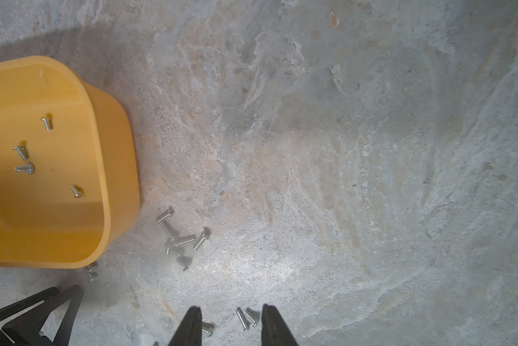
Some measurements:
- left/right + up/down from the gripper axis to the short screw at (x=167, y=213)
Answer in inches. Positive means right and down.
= (-2.8, 1.6)
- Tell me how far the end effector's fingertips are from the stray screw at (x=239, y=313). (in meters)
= 0.170
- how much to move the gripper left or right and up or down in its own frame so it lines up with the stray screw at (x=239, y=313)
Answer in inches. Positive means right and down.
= (0.3, 5.4)
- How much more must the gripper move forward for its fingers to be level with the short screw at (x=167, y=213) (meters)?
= 0.142
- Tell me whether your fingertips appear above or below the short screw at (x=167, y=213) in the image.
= below
